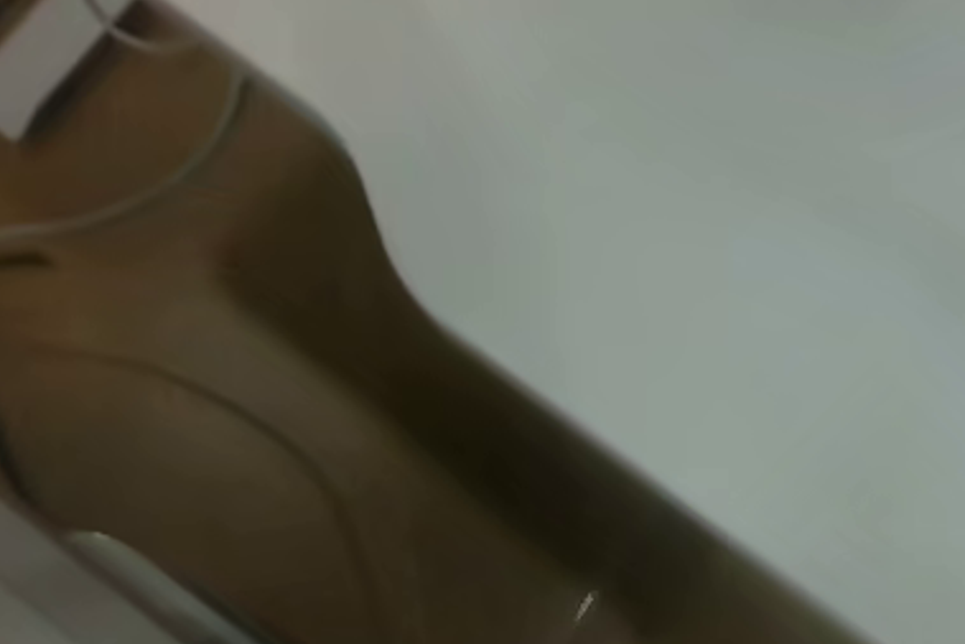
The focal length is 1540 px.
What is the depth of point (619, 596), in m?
1.187
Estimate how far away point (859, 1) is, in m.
0.412
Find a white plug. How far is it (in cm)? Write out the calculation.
Location: (31, 64)
Edges: (20, 22), (77, 73)
Apparent size = √((77 − 20)² + (73 − 22)²) = 76 px
Real size ≈ 6.5 cm
Depth = focal length × real size / apparent size = 1540 × 6.5 / 76 = 131.7 cm
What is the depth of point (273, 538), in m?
1.206
